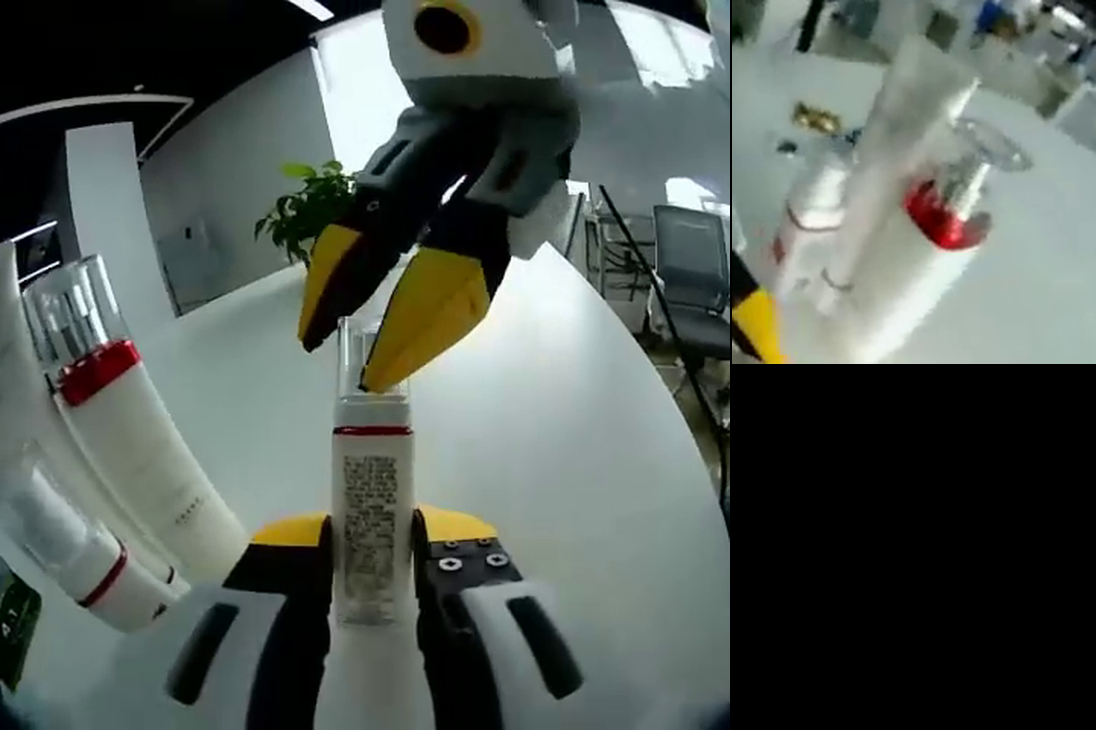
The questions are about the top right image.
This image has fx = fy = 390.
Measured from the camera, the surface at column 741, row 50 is 23 inches away.
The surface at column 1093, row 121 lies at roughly 65 inches from the camera.
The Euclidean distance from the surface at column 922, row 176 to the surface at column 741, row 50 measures 22 inches.
